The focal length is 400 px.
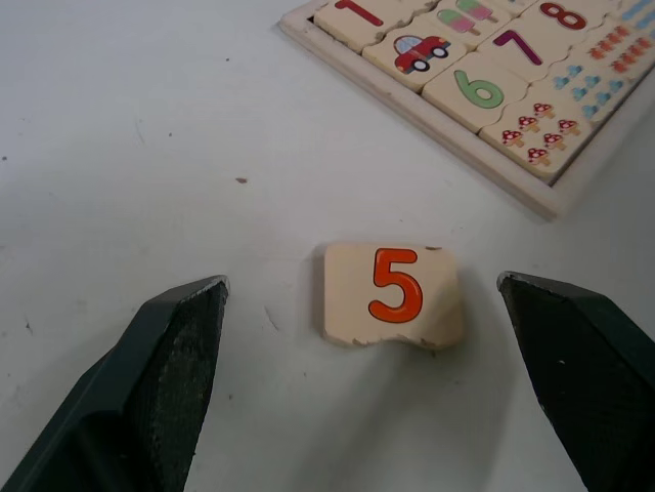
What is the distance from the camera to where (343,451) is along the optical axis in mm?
89

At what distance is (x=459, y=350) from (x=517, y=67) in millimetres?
115

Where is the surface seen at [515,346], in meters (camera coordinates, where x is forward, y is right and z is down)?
(0.105, 0.049, 0.027)

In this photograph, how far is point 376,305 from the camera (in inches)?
3.95

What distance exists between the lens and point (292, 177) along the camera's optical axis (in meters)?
0.124

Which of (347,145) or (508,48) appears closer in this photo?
(347,145)

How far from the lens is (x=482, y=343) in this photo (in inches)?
4.11

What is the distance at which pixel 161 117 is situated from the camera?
13.0 cm

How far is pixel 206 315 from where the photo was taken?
8.6 cm

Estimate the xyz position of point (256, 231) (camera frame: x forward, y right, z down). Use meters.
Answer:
(0.114, -0.020, -0.004)

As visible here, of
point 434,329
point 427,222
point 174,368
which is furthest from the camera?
point 427,222

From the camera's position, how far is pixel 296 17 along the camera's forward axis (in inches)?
6.20

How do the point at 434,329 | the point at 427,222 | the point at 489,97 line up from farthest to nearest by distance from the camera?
the point at 489,97
the point at 427,222
the point at 434,329

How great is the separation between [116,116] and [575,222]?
151 millimetres

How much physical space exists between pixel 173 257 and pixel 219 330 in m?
0.026

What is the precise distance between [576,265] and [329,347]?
0.259ft

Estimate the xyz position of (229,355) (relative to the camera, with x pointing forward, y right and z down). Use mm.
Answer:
(96, -24, 26)

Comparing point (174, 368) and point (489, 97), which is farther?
point (489, 97)

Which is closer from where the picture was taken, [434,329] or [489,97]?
[434,329]

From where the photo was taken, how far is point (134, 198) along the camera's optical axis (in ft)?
0.378

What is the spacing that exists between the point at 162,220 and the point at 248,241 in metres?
0.025

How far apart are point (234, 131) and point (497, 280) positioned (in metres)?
0.092

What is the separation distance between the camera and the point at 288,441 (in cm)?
8.9
